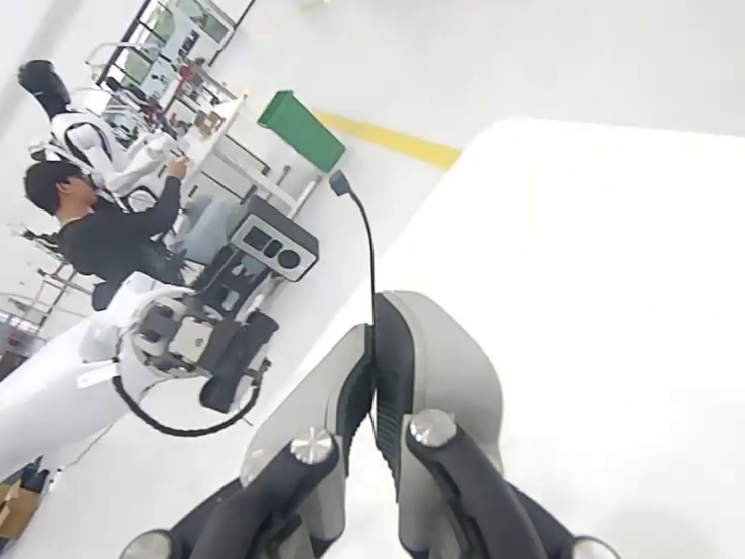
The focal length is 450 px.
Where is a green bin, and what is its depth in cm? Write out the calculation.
Pixel: (285, 116)
Edge pixels: (269, 103), (340, 157)
Apparent size = sqrt((340 - 269)^2 + (157 - 103)^2) = 89 px
True size ≈ 48.7 cm
Depth = focal length * true size / apparent size = 450 * 48.7 / 89 = 246.2 cm
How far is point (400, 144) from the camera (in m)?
2.285
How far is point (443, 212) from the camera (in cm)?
55.9
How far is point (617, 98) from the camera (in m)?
1.413
